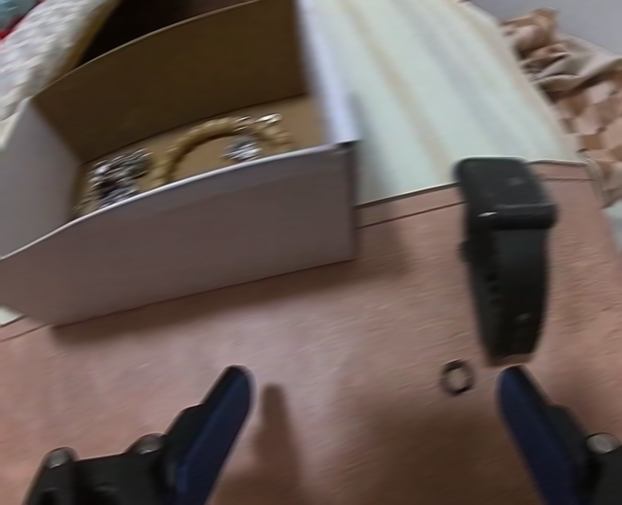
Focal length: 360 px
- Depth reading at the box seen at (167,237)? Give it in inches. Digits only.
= 4.5
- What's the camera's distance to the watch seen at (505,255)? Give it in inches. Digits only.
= 4.0
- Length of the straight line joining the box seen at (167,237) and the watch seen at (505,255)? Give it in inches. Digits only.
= 4.4
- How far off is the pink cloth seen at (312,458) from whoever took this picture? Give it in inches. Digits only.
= 4.7
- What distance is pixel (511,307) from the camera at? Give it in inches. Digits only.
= 4.1
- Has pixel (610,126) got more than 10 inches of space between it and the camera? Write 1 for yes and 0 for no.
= 1
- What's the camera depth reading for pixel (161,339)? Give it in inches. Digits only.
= 5.9
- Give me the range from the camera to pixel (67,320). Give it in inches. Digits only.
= 6.1
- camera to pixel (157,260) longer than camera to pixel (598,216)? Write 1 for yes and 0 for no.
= 0
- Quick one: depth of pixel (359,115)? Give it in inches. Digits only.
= 7.6
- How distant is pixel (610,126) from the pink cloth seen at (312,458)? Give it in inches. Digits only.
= 25.9
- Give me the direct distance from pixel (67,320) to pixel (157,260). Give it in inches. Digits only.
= 3.4
